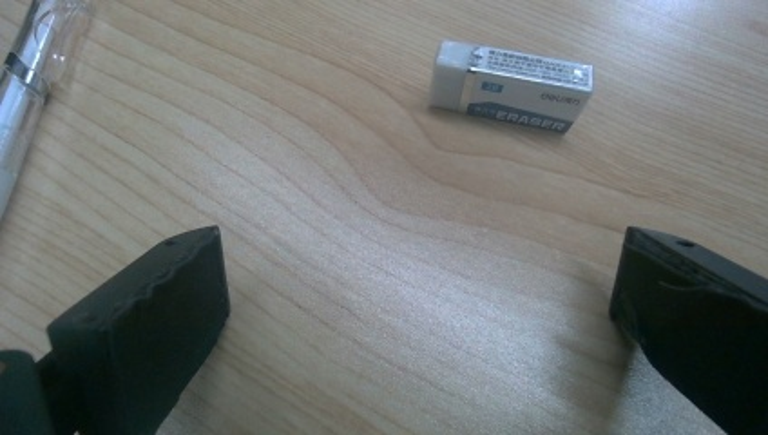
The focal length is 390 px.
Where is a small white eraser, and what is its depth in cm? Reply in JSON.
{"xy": [513, 87], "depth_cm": 10.9}
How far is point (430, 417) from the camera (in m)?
0.086
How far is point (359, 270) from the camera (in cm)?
10.1
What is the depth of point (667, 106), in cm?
12.5
